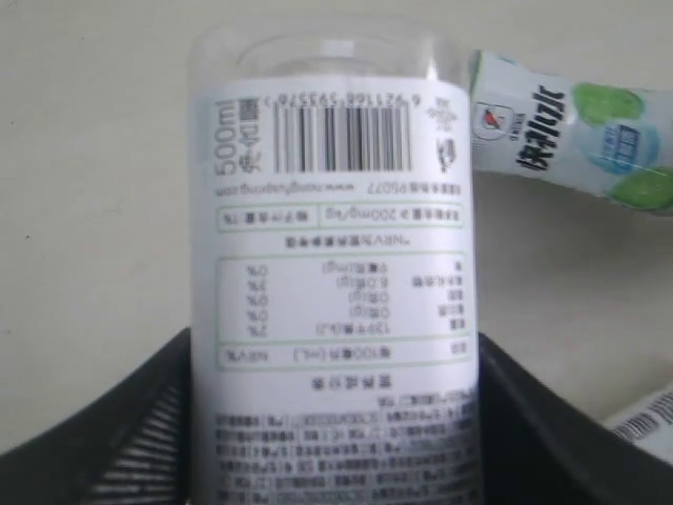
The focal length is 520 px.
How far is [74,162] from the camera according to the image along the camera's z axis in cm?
34.2

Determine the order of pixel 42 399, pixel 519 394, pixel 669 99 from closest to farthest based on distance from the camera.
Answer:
pixel 519 394, pixel 669 99, pixel 42 399

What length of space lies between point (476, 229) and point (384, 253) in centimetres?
25.1

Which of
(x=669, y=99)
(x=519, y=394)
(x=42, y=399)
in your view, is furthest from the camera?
(x=42, y=399)

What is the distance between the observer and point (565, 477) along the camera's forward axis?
0.067m

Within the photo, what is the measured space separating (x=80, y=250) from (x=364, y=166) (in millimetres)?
291

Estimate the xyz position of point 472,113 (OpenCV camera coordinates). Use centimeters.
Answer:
(7.4, -6.2, 27.8)

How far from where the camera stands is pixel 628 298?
32.5cm

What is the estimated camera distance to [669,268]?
328 mm

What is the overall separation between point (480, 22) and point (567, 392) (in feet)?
0.807

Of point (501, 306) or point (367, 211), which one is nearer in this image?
point (367, 211)

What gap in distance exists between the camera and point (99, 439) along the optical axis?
72mm

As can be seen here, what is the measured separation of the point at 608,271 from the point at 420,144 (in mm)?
280

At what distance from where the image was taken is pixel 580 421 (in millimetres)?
81

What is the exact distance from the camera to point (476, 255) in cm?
33.0

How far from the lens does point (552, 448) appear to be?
7.3 centimetres

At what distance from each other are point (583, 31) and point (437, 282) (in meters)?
0.328

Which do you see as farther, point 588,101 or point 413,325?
point 588,101

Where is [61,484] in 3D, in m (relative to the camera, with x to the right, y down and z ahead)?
(-0.031, 0.029, 0.060)

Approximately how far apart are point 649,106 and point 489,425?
0.816ft

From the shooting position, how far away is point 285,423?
0.304 ft

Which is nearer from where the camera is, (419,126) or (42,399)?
(419,126)

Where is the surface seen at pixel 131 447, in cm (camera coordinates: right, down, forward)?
(-2.8, 3.1, 7.3)
